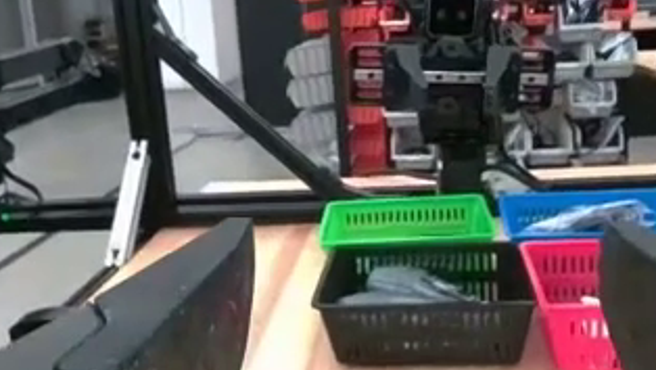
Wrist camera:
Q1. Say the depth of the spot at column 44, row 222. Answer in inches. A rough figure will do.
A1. Approx. 33 in

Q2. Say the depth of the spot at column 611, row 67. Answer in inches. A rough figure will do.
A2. Approx. 82 in

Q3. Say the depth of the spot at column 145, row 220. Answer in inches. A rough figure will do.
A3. Approx. 31 in

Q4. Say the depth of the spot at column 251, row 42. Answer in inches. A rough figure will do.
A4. Approx. 168 in

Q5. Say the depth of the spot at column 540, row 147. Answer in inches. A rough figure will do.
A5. Approx. 92 in

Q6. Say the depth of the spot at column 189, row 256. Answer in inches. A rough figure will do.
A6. Approx. 4 in

